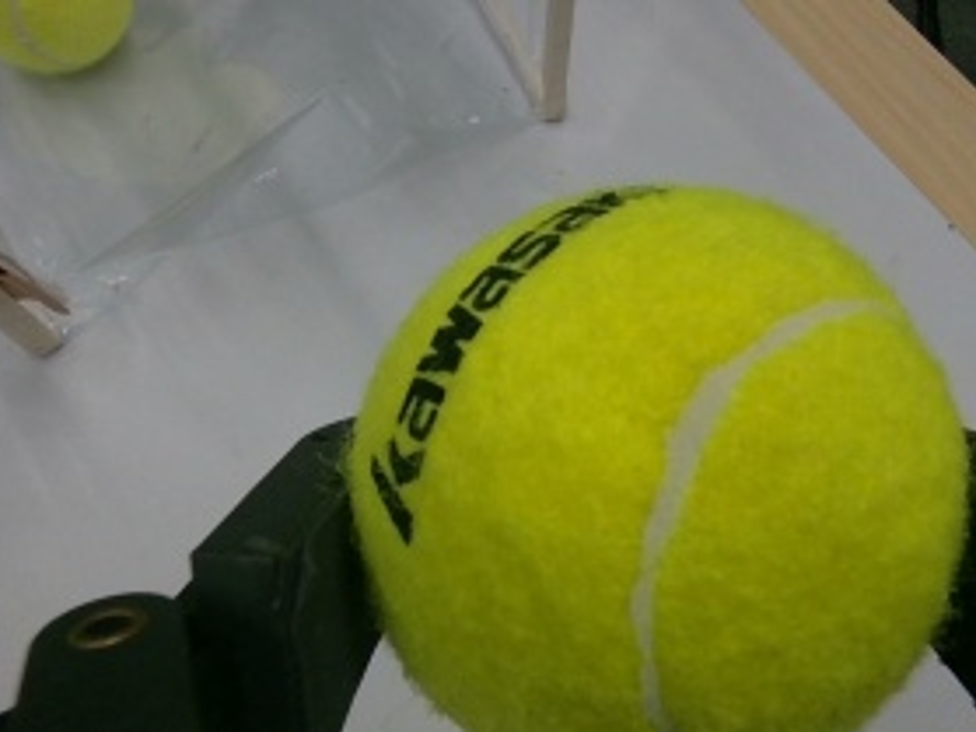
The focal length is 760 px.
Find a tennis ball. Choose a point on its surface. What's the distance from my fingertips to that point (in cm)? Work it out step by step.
Where the fingertips would meet: pixel (635, 463), depth ≈ 11.2 cm
Tennis ball: pixel (655, 460), depth ≈ 6.1 cm
Forward = object depth - fingertip depth = 6.1 - 11.2 = -5.1 cm
Right of the fingertips ≈ -0.2 cm
Down from the fingertips ≈ -0.3 cm
Straight-line distance = √(forward² + right² + down²) = √((-5.1)² + (-0.2)² + (-0.3)²) = 5.1 cm
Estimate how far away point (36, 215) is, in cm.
28.3
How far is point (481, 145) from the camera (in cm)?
31.8
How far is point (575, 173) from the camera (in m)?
0.318
